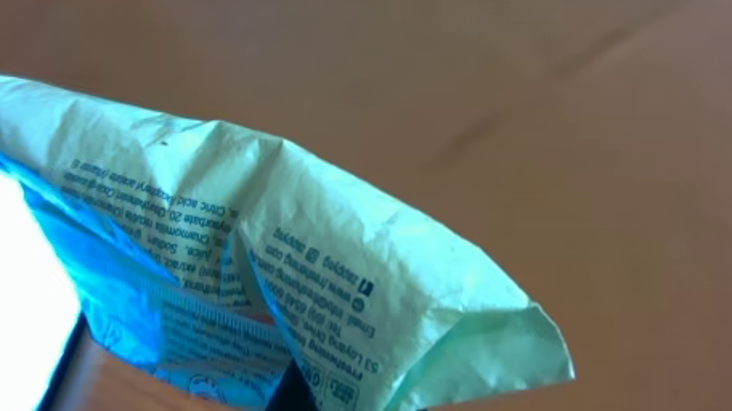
> How far away does the surface at (618,249) sit from the point where this was shot (metres)? Tell me briefly.
Depth: 0.239m.
> depth from camera for the surface at (456,23)
In metres, please. Tell me briefly.
It's about 0.196m away.
> whats closer to the camera the surface at (172,230) or the surface at (713,207)
Tell me briefly.
The surface at (172,230), it seems.
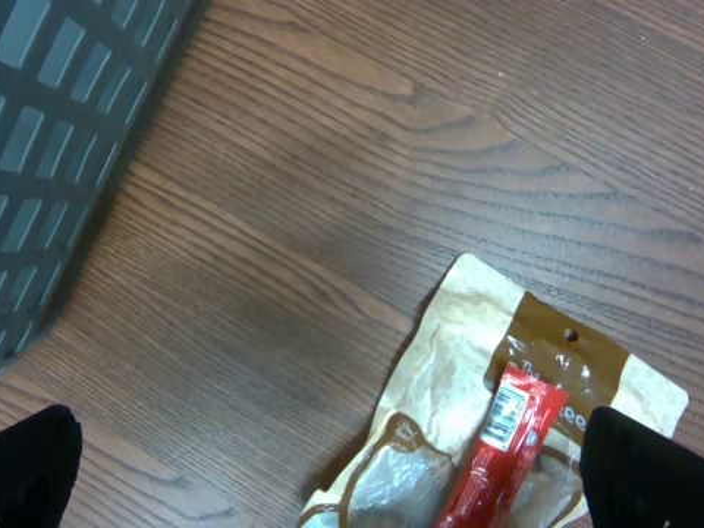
> How far away does the surface at (665,503) sit from the point where this was shot (metres)? Tell me briefly.
Depth: 0.075m.
> depth from camera for the surface at (165,194)
In metres, please. Tell me briefly.
It's about 0.293m away.
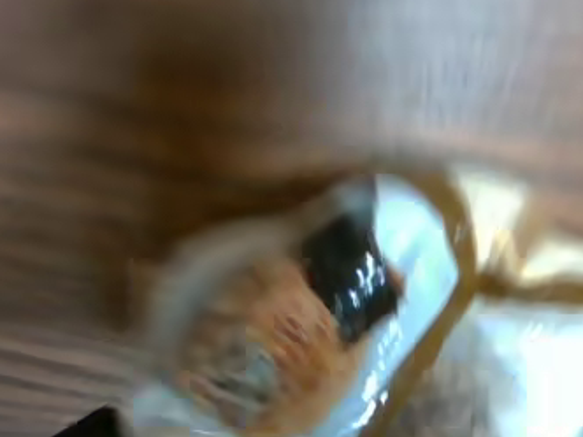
> How far away does the surface at (531,51) sit from the point where this was shot (metres)? Tell me briefly.
Depth: 0.106m.
> depth from camera for the surface at (390,92)
In metres, please. Tell me briefly.
It's about 0.108m away.
